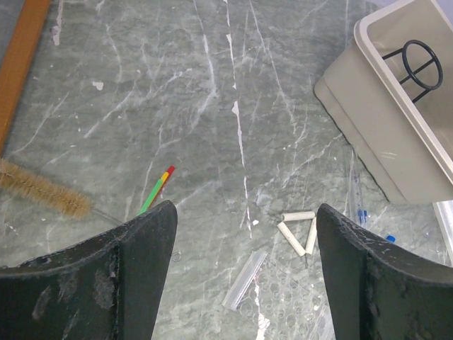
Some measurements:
The axial distance from the jaws to the beige bin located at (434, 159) is 7 inches.
The tan bristle brush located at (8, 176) sits 11 inches from the gripper's fingertips.
